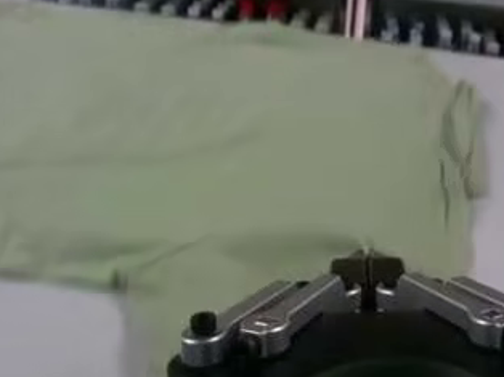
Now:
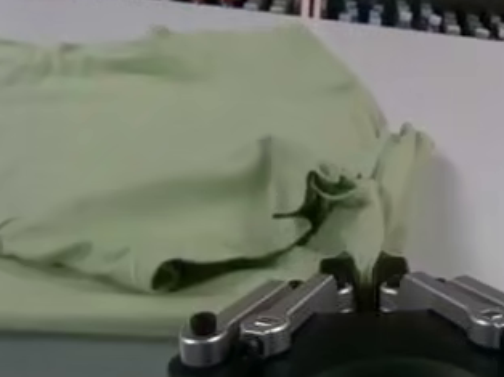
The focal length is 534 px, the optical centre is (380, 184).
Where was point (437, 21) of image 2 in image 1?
[477, 39]
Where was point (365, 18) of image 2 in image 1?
[406, 36]
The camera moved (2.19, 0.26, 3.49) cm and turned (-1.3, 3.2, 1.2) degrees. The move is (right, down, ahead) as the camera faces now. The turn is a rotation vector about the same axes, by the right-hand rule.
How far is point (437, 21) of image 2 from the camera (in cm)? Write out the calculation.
Match in image 1: (477, 39)
Lens distortion: small
Corrected for the turn = (477, 39) rotated by (1.3, -3.2, -1.2) degrees = (444, 25)
Parallax in x = 444 - 437 = 7 px, too small to triangulate
Estimated depth ~ 144.5 cm
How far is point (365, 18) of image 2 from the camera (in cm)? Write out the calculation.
Match in image 1: (406, 36)
Lens distortion: small
Corrected for the turn = (406, 36) rotated by (1.3, -3.2, -1.2) degrees = (373, 23)
Parallax in x = 373 - 365 = 8 px, too small to triangulate
Estimated depth ~ 151.6 cm
